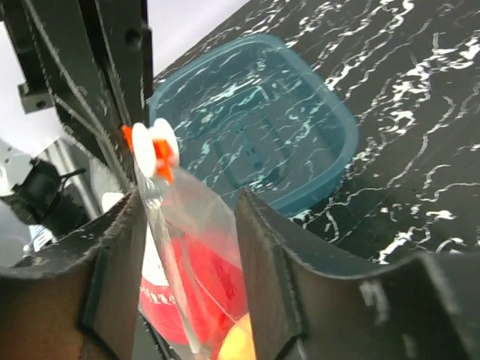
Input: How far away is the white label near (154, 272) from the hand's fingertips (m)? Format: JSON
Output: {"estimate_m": 0.060}
